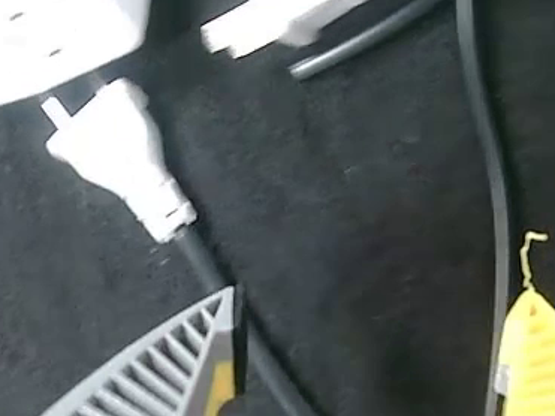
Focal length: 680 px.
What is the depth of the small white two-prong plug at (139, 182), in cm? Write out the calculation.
Physical size ≈ 3.9 cm
Opposite edges: (84, 106), (174, 230)
Size in the image = √((174 - 84)² + (230 - 106)²) = 153 px
Distance = focal length · physical size / size in the image = 680 · 3.9 / 153 = 17.3 cm
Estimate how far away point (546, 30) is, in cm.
14.4
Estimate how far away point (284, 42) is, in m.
0.165
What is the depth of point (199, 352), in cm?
11.1
